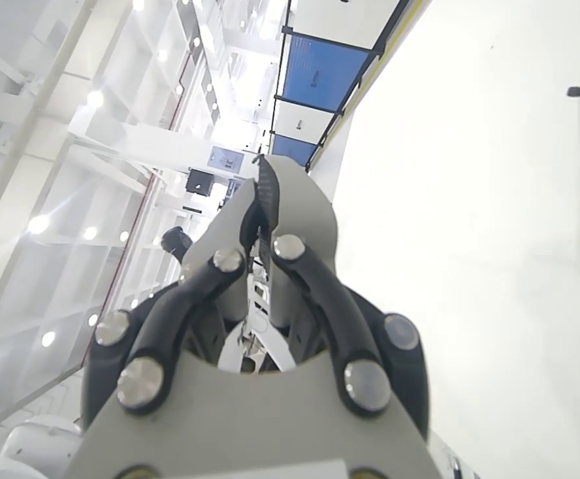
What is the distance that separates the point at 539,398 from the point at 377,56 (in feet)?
11.806

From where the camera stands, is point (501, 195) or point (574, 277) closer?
point (574, 277)

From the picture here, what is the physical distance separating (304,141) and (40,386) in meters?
7.597

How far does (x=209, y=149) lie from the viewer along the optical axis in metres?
5.707

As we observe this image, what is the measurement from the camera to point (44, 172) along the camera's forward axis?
4.665m

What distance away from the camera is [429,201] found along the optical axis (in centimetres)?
35.2

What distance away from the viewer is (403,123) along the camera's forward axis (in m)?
0.469

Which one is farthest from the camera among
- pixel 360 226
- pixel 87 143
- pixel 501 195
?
pixel 87 143

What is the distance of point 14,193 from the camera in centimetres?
460.9

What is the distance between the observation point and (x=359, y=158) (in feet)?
2.231

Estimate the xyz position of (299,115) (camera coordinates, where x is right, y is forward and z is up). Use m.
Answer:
(0.178, 4.202, 1.903)

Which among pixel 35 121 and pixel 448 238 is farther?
pixel 35 121

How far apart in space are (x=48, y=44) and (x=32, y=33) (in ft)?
1.038

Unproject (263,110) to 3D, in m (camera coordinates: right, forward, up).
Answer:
(-0.634, 7.222, 3.449)

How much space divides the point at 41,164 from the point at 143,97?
3.061m

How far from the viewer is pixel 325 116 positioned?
413.4 cm

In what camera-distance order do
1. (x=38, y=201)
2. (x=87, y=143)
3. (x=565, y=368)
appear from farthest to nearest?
(x=87, y=143) → (x=38, y=201) → (x=565, y=368)

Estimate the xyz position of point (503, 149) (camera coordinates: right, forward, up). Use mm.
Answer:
(180, 252, 79)

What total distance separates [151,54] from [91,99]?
217.8 cm

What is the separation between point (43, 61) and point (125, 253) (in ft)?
15.282

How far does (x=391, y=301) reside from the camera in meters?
0.396

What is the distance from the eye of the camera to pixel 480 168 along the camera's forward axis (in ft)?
0.912
